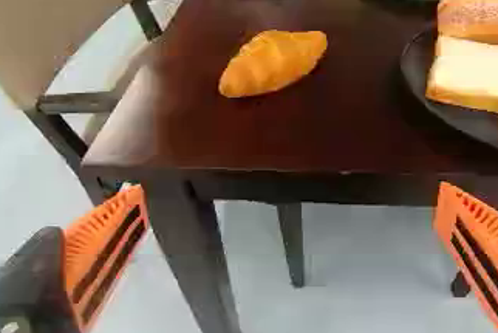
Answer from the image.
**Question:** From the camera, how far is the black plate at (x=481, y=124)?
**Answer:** 34.3 centimetres.

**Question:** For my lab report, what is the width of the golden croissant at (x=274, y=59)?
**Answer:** 6.2 centimetres.

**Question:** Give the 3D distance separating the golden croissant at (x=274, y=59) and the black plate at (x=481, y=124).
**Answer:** 20.8 centimetres.

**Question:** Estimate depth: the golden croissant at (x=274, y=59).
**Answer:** 37.6 centimetres.

